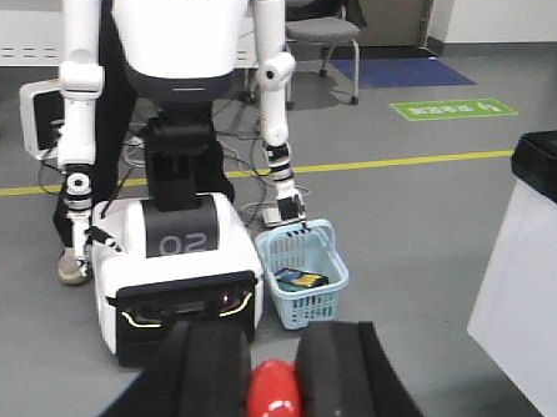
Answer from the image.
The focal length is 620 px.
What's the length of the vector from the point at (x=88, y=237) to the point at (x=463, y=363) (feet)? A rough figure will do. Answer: My estimate is 4 feet.
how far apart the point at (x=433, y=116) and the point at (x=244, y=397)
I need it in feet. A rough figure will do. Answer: Around 12 feet.
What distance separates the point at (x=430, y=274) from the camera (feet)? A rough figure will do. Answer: Depth: 7 feet.
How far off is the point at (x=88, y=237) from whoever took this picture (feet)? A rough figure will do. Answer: About 5 feet from the camera.
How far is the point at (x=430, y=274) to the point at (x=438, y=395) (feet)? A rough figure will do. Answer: Best guess: 2 feet.
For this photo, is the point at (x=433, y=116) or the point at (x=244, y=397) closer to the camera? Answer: Closer: the point at (x=244, y=397)
